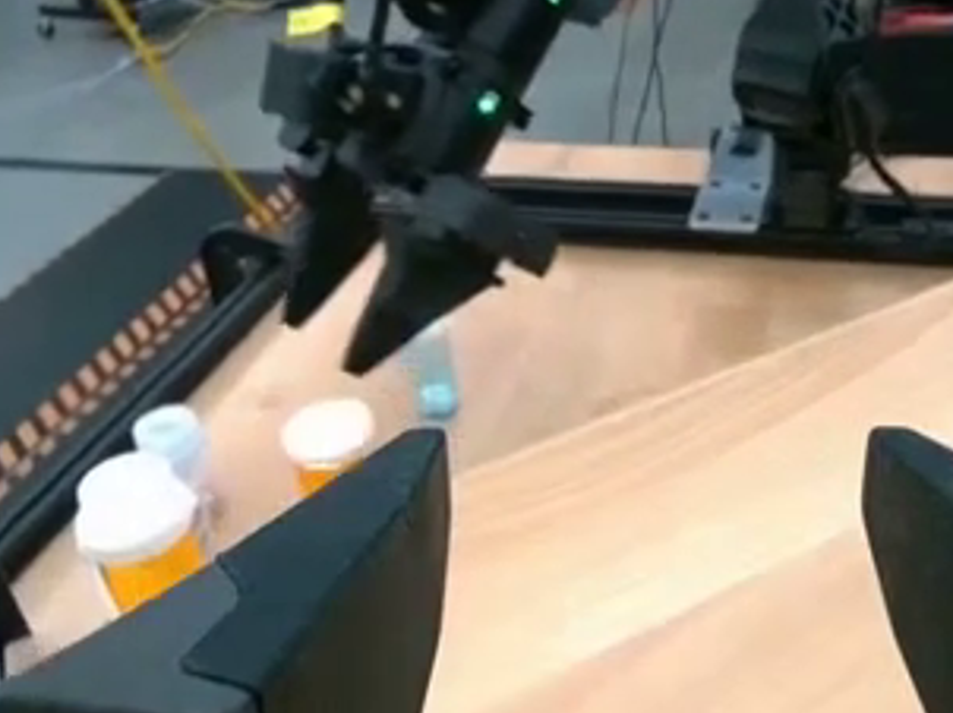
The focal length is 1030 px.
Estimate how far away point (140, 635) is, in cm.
6.3
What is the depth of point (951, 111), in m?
1.743
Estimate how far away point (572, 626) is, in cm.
28.1
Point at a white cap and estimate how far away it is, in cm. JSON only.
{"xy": [329, 430], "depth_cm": 49.7}
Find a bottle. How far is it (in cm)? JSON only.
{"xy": [433, 395], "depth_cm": 60.2}
